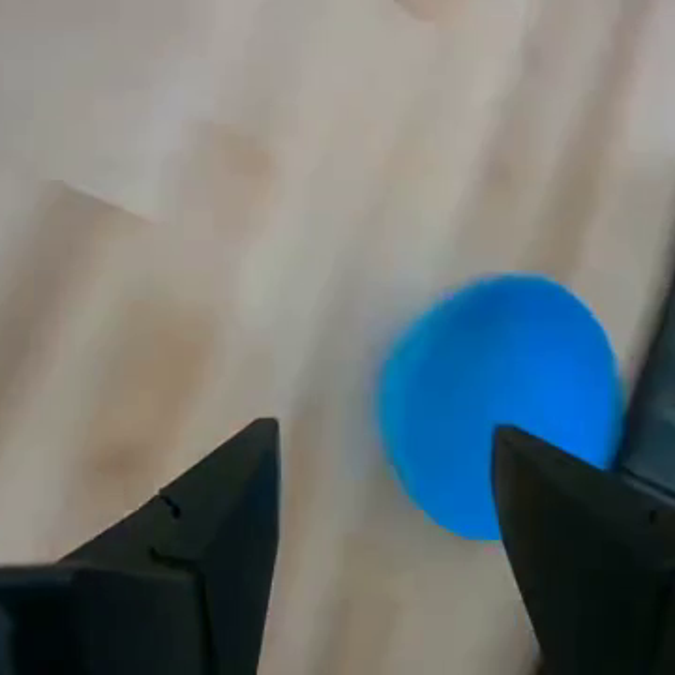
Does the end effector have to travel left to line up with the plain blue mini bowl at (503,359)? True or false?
false
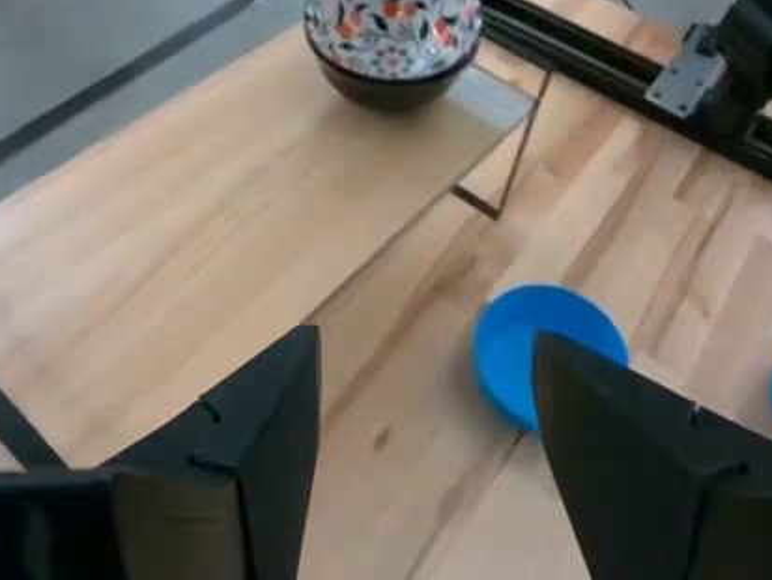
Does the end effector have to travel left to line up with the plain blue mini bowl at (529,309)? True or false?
false
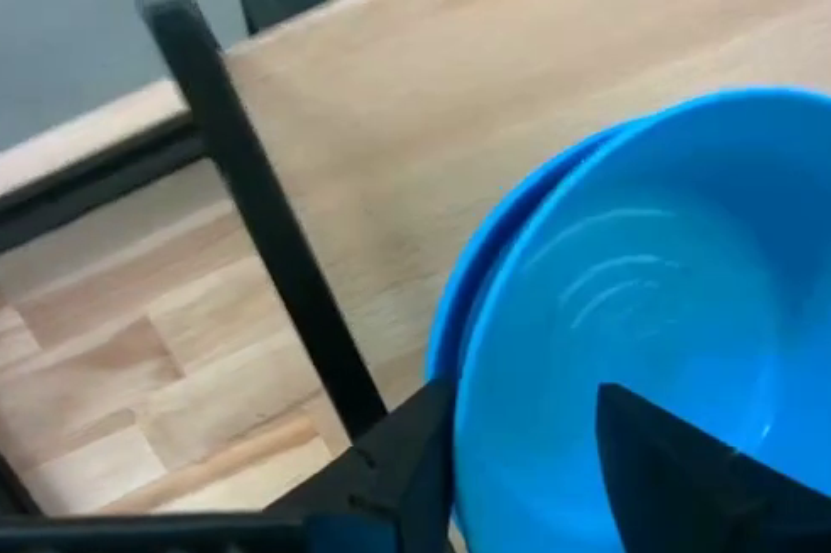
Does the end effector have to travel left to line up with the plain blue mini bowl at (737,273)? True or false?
false
